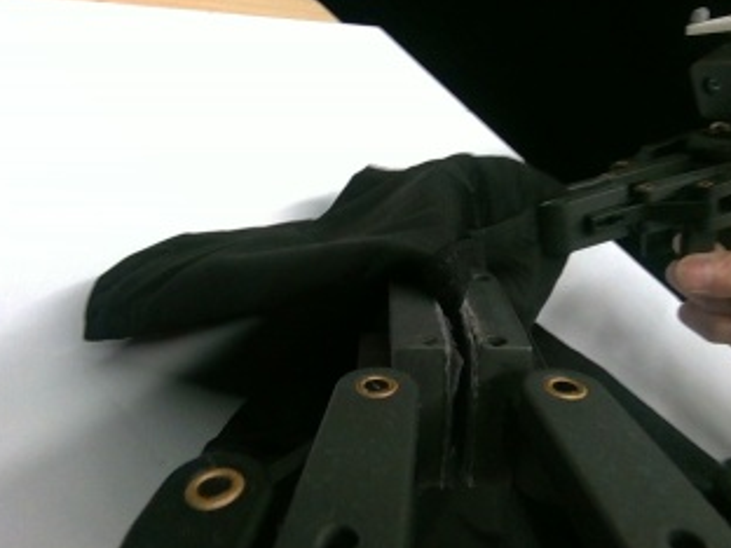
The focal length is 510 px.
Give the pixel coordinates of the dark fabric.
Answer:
[366, 244]

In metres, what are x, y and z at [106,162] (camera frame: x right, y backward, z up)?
(-0.109, -0.221, 0.047)

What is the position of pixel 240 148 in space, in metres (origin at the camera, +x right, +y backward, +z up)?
(-0.065, -0.270, 0.065)

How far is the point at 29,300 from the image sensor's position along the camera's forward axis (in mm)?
167

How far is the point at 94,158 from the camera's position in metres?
0.219

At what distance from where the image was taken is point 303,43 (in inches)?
15.64

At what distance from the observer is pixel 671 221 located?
0.705 feet

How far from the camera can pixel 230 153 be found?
26.4 centimetres

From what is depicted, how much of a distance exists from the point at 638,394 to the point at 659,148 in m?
0.139

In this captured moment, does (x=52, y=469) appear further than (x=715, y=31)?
No

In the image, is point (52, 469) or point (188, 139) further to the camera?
point (188, 139)

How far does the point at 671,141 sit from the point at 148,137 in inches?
10.31

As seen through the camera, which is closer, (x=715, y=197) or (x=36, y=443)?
(x=36, y=443)

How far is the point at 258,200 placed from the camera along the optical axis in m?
0.250

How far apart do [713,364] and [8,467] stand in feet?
1.362

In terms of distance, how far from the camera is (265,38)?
37.1cm

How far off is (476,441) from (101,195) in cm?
18.5

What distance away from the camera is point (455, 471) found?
0.088m
